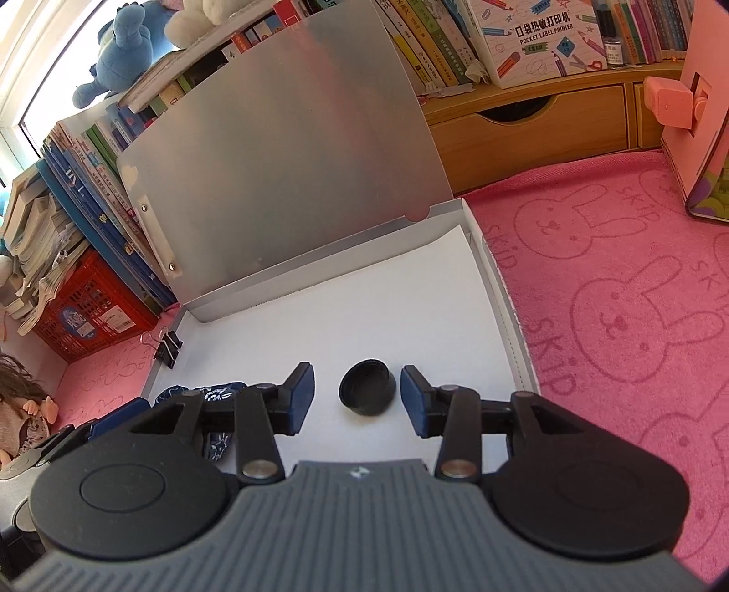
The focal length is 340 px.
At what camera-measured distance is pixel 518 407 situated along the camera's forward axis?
80mm

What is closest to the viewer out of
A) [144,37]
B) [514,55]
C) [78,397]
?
[514,55]

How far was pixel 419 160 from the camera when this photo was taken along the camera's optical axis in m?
0.247

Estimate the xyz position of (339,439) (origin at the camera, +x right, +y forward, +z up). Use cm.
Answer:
(-1.2, 18.4, -8.8)

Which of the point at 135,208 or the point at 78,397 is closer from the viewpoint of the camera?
the point at 135,208

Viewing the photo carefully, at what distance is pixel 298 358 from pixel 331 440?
0.074m

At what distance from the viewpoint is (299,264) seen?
0.943 feet

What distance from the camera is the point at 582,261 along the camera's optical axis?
198 mm

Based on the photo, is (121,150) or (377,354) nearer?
(377,354)

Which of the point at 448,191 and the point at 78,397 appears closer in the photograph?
the point at 448,191

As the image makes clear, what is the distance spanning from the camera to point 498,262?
0.232 m

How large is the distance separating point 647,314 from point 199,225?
0.383 meters

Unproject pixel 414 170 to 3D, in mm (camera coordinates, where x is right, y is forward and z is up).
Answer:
(42, 251, 93)

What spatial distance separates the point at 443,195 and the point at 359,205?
0.070 meters

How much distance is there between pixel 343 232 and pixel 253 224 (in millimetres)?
88

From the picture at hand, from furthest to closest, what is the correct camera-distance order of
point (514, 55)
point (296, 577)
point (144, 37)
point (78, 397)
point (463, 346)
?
point (78, 397), point (144, 37), point (514, 55), point (463, 346), point (296, 577)

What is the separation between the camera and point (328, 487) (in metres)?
0.051

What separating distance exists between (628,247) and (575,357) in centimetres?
10.0

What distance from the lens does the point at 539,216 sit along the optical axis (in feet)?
0.805

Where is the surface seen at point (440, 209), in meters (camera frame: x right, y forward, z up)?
(0.061, 0.249, 0.061)

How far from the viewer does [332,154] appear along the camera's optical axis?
10.38 inches

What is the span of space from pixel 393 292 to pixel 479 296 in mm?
64

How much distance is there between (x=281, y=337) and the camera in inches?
10.56
